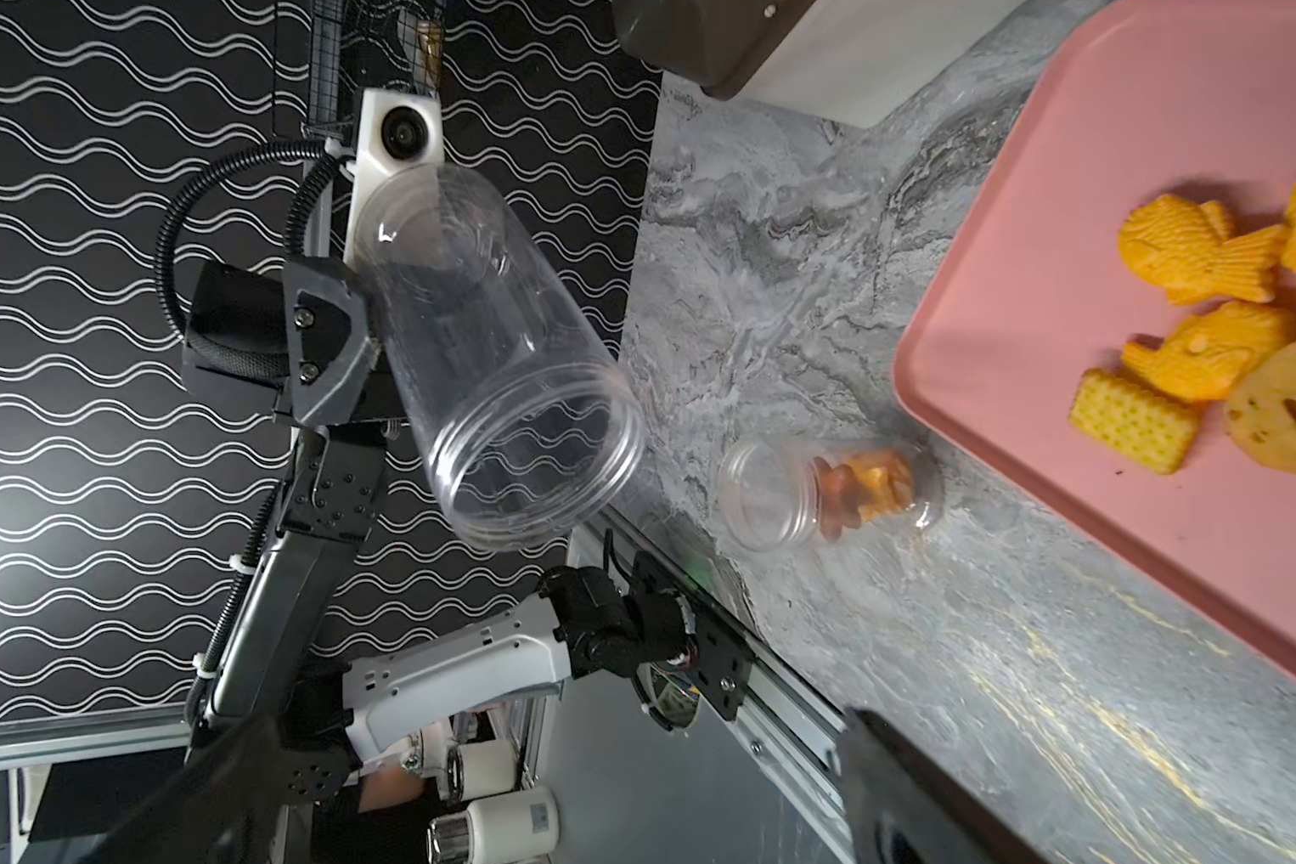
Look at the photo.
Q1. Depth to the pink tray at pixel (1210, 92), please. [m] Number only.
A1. 0.257

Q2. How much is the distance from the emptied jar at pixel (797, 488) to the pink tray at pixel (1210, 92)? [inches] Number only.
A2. 9.7

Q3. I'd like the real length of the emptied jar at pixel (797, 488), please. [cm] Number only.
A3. 14.8

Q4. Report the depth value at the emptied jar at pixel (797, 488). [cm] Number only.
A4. 32.0

